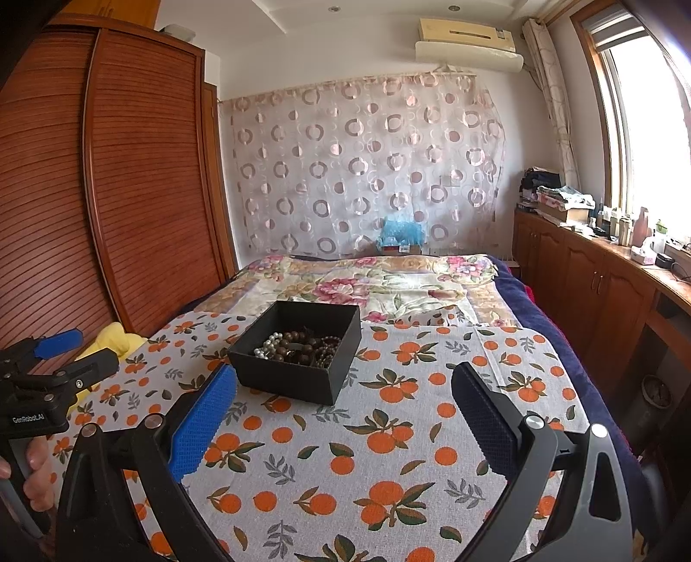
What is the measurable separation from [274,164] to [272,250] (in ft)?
2.57

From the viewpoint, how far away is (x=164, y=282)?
3.210 feet

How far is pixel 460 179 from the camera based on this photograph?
1.81m

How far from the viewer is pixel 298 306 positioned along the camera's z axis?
0.38 metres

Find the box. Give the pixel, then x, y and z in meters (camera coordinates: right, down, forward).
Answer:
(298, 372), at (-0.046, 0.081, 0.258)

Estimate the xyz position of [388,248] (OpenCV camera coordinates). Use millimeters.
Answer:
(333, -326, 1988)

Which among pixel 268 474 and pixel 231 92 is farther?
pixel 231 92

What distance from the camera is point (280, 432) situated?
9.51 inches

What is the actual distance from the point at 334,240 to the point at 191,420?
220.4 centimetres

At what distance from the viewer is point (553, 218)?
1291 mm

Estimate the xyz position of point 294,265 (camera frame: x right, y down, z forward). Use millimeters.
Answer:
(-285, -153, 1516)

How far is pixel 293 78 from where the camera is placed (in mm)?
1691

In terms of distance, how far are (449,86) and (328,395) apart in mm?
2272

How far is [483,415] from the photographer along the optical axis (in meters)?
0.08

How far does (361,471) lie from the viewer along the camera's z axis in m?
0.20

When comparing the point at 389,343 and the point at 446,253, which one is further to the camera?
the point at 446,253

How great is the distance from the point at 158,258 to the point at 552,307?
2192mm

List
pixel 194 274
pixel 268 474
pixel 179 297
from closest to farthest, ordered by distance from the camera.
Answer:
pixel 268 474 → pixel 179 297 → pixel 194 274
